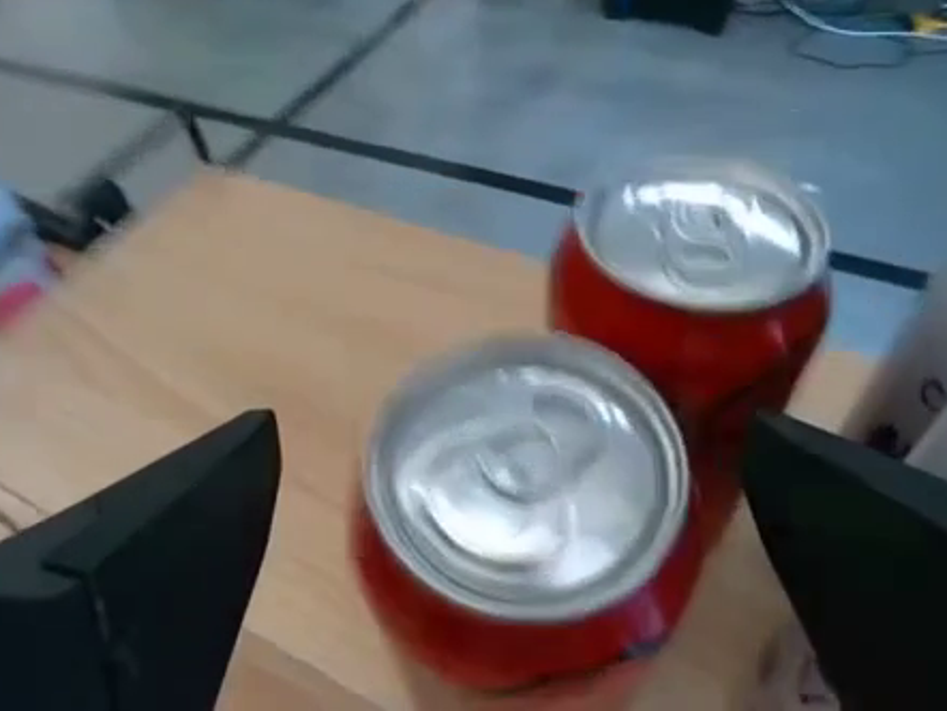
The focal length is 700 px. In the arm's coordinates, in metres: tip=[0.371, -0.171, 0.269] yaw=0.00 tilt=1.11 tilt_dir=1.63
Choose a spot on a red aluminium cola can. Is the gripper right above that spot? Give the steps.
Red aluminium cola can: at (523, 515)
Where the gripper would land: (517, 479)
Error right in the image ≈ 0.000 m
Error up in the image ≈ -0.006 m
Image right, in the arm's axes = (cos(yaw), sin(yaw)) = (cos(0.00), sin(0.00)) = (1.000, 0.000)
Image up, in the arm's axes = (-sin(yaw), cos(yaw)) = (0.000, 1.000)
Move = error right × image right + error up × image up = 0.000 × (1.000, 0.000) + (-0.006) × (0.000, 1.000) = (0.000, -0.006) m
New position = tip + move = (0.371, -0.171) + (0.000, -0.006) = (0.371, -0.177) m
Distance to move = √(0.000² + (-0.006)²) = 0.006 m
Lined up (within 0.02 m)? 0.006 < 0.02, so yes
